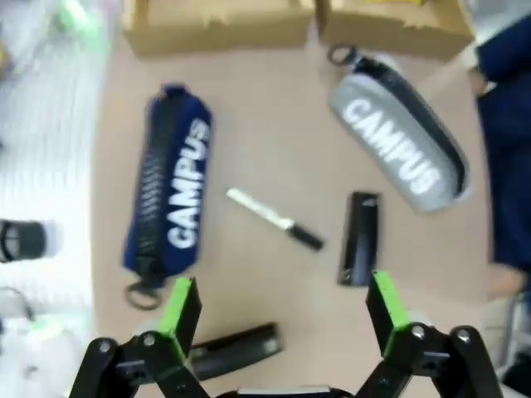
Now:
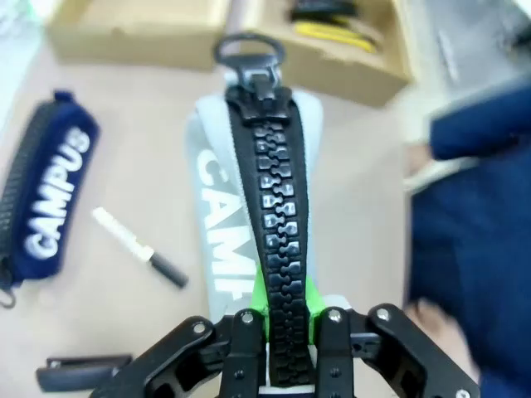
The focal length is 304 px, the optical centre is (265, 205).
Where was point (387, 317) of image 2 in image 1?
on the gripper
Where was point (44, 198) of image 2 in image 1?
[177, 191]
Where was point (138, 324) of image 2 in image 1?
[285, 289]
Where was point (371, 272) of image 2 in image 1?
[466, 211]
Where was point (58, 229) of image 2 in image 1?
[194, 218]
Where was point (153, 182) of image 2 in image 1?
[276, 158]
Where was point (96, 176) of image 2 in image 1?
[218, 161]
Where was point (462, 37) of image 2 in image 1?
out of view
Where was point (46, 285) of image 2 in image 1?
[189, 275]
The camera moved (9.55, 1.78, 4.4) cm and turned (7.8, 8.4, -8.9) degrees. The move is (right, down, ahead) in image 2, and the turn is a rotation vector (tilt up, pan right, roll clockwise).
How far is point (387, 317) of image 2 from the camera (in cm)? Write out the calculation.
Match in image 1: it moves with the camera, so can't triangulate
Depth by eye ≈ 10.0 cm
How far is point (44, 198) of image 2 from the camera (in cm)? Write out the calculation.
Match in image 1: (177, 191)
Lens distortion: too large to triangulate
Depth by eye ≈ 26.5 cm
